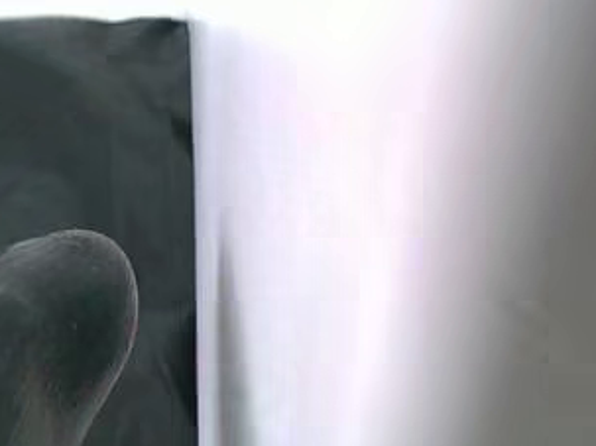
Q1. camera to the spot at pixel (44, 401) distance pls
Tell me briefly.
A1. Close to 0.068 metres.

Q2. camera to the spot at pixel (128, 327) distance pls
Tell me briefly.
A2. Close to 0.094 metres.

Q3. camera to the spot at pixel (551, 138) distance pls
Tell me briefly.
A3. Close to 0.118 metres.

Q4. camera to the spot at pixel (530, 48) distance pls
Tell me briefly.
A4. Close to 0.111 metres.

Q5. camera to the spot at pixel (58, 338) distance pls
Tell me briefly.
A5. Close to 0.077 metres.

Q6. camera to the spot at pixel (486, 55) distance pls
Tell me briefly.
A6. Close to 0.113 metres.

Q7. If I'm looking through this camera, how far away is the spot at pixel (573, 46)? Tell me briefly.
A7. Maybe 0.116 metres.

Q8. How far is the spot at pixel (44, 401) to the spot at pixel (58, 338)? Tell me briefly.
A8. Roughly 0.010 metres in a straight line.

